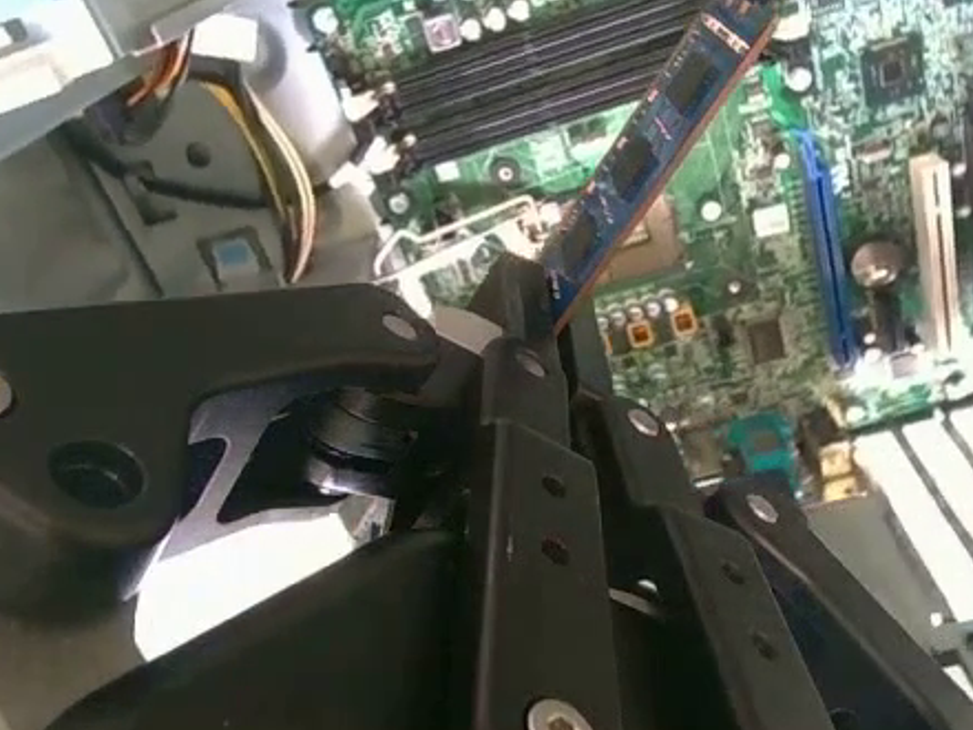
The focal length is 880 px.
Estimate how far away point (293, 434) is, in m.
0.105
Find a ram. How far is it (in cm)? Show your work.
Pixel: (651, 147)
Endpoints: (551, 284), (751, 2)
Size in the image = √((751 − 551)² + (284 − 2)²) = 346 px
Actual size ≈ 5.3 cm
Depth = focal length × actual size ÷ size in the image = 880 × 5.3 ÷ 346 = 13.5 cm
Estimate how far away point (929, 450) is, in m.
0.374
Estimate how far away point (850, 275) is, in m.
0.356
